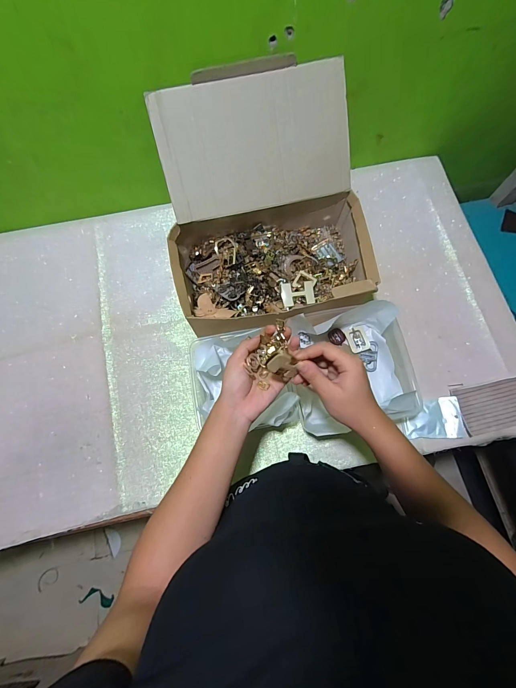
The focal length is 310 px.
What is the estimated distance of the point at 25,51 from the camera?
0.406 metres

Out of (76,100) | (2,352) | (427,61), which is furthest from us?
(2,352)

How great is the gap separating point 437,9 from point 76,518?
960mm

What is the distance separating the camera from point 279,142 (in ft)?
1.724

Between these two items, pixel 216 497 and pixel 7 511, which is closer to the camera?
pixel 216 497

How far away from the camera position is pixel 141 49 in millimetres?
447

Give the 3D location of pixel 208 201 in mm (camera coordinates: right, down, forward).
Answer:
(-86, -247, 543)

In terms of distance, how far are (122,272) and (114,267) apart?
0.022 meters

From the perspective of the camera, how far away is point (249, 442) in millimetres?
536

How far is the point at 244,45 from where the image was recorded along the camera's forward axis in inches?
17.99

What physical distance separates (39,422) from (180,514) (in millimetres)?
384

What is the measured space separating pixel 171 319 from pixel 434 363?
0.505 meters

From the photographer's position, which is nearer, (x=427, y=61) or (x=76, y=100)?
(x=76, y=100)

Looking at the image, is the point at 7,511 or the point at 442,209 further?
the point at 442,209

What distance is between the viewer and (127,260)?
655 mm

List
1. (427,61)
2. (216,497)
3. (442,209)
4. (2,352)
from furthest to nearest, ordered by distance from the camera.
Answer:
(442,209) > (2,352) > (427,61) > (216,497)

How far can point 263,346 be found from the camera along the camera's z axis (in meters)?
0.421

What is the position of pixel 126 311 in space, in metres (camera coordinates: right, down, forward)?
(-0.260, -0.064, 0.620)

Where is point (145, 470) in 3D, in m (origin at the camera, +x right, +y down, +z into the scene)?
(-0.190, 0.215, 0.530)

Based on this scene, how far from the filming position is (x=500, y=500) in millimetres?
975

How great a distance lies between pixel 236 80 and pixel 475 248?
21.12 inches

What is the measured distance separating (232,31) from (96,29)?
0.604 feet

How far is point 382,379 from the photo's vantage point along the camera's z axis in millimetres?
561
